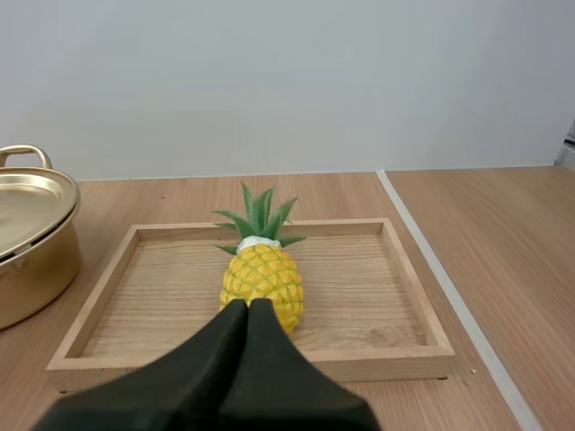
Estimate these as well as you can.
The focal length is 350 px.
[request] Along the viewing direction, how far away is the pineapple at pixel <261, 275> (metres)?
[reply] 0.228m
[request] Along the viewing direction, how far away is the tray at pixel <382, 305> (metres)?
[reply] 0.277m
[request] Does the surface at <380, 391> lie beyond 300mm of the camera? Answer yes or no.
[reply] No
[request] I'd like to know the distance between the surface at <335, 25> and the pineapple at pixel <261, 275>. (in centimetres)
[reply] 30.8cm
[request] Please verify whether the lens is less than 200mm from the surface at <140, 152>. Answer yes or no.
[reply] No
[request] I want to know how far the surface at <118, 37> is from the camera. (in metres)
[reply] 0.385m
